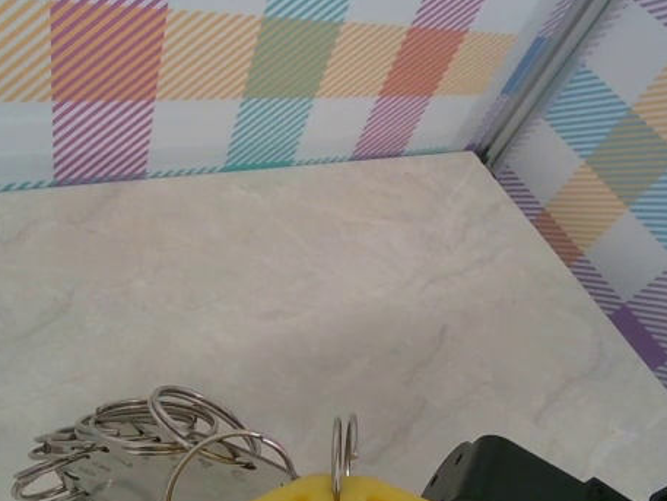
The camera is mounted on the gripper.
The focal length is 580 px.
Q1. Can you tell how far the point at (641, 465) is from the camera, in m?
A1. 0.552 m

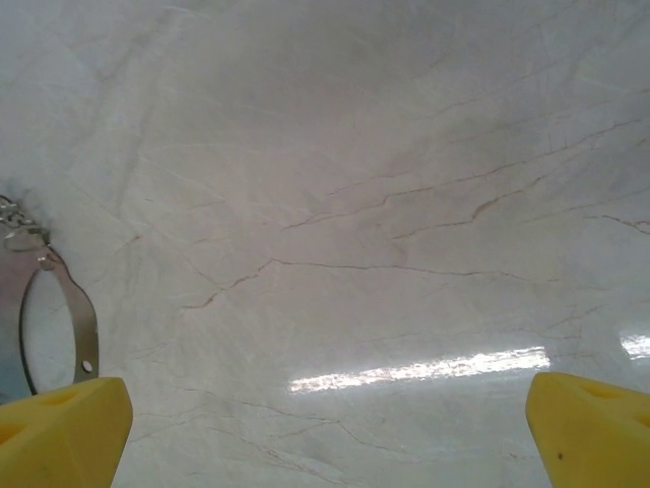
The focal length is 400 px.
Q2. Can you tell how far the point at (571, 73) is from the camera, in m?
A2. 0.129 m

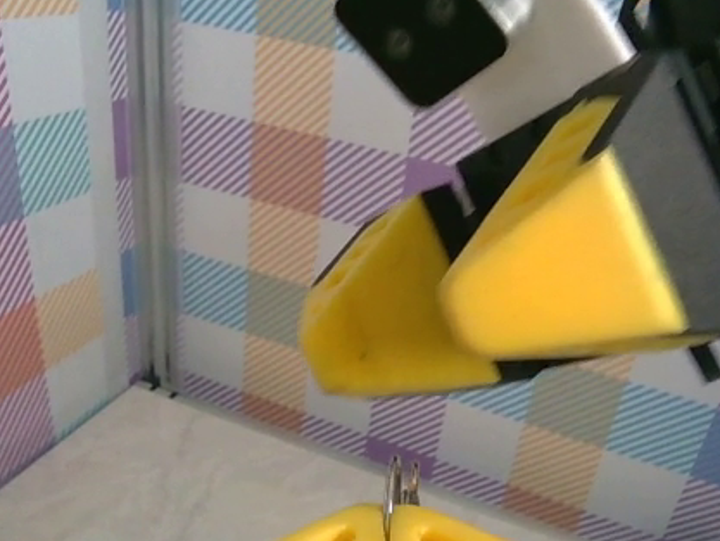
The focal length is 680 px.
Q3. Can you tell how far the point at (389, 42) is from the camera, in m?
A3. 0.194 m

